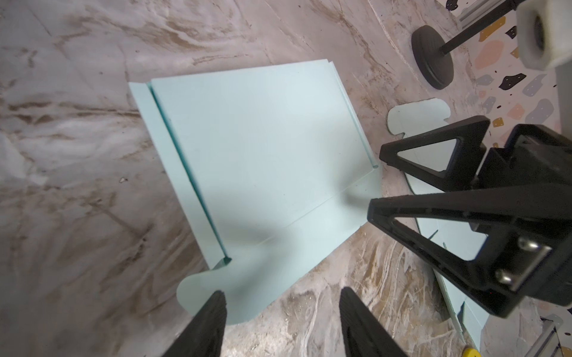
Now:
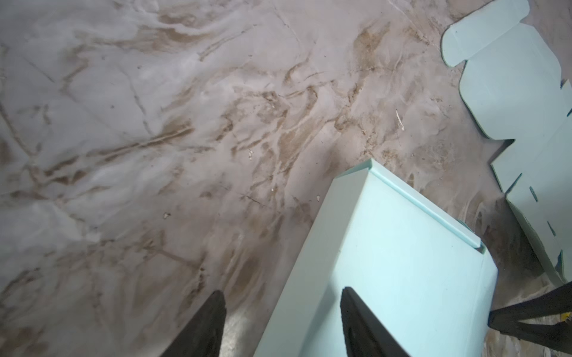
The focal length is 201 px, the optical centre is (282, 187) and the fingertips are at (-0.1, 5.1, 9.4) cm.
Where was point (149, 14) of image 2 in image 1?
[158, 16]
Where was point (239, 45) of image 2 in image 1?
[229, 64]
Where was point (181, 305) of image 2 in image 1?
[111, 270]
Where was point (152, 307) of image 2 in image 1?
[78, 264]
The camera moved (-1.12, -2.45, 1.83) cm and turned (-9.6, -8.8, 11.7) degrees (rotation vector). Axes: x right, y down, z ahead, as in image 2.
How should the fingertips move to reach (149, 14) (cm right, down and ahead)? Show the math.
Same point in image 1: (158, 16)
Lens distortion: small, but non-square pixels can throw off triangulation
Estimated depth ≈ 13.2 cm
Right of the camera ≈ -8.7 cm
Down from the camera ≈ -10.6 cm
Offset = (right, down, depth) − fingertips = (-8.7, -10.6, 13.2) − (-0.1, 5.1, 9.4) = (-8.6, -15.7, 3.8) cm
Between the fingers? no
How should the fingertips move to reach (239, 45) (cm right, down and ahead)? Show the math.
Same point in image 1: (229, 64)
Lens distortion: small
Without the rotation = (229, 64) rotated by (9.6, 8.8, -11.7) degrees = (227, 31)
Disparity in y = 31 − 45 = -14 px
Pixels from centre = 31 − 187 = -156 px
Depth = (focal length × move down − pixels from centre × move ahead) / disparity = (201 × (-2.45) − (-156) × 1.83) / (-14) = (-492.45 − (-285.48)) / (-14) = -206.97 / (-14) = 14.8 cm
Right of the camera ≈ -3.2 cm
Down from the camera ≈ -9.8 cm
Offset = (right, down, depth) − fingertips = (-3.2, -9.8, 14.8) − (-0.1, 5.1, 9.4) = (-3.1, -14.9, 5.4) cm
Between the fingers? no
